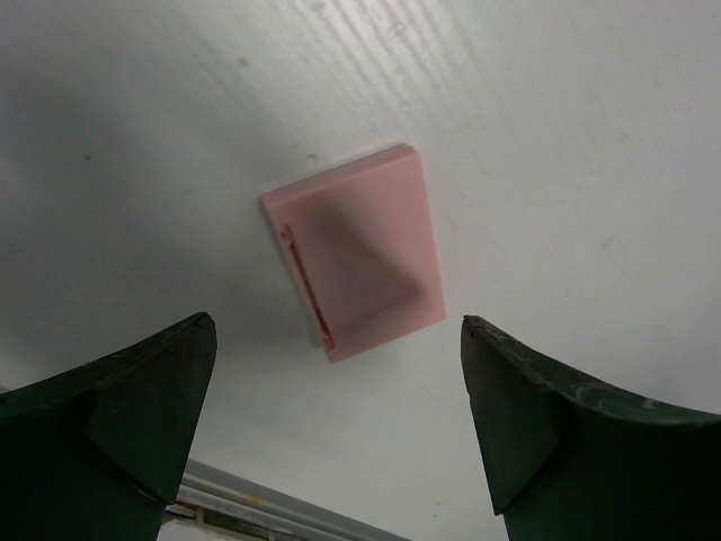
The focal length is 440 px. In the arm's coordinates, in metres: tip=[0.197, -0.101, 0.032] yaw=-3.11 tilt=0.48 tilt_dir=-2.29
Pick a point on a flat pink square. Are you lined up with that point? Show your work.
Flat pink square: pixel (358, 254)
Going straight down, the gripper lands at: (325, 303)
Offset right in the image ≈ 0.013 m
Offset up in the image ≈ 0.019 m
Image right, in the arm's axes = (cos(yaw), sin(yaw)) = (cos(-3.11), sin(-3.11)) = (-1.000, -0.032)
Image up, in the arm's axes = (-sin(yaw), cos(yaw)) = (0.032, -1.000)
Move = offset right × image right + offset up × image up = 0.013 × (-1.000, -0.032) + 0.019 × (0.032, -1.000) = (-0.012, -0.019) m
Target = tip + move = (0.197, -0.101) + (-0.012, -0.019) = (0.185, -0.120) m
Distance to move = √((-0.012)² + (-0.019)²) = 0.022 m
Lined up (within 0.02 m)? 0.022 ≥ 0.02, so no
